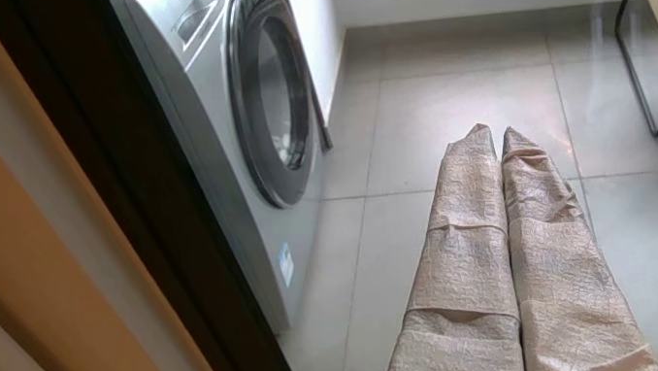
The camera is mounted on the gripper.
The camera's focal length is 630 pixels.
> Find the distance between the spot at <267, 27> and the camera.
The depth is 129.5 cm.
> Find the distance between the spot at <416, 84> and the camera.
The depth is 185.3 cm.
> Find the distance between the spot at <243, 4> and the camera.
The depth is 114.0 cm.
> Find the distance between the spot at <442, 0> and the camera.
The depth is 192.5 cm.
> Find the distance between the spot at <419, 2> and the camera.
The depth is 194.2 cm.
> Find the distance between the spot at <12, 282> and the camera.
The depth is 78.0 cm.
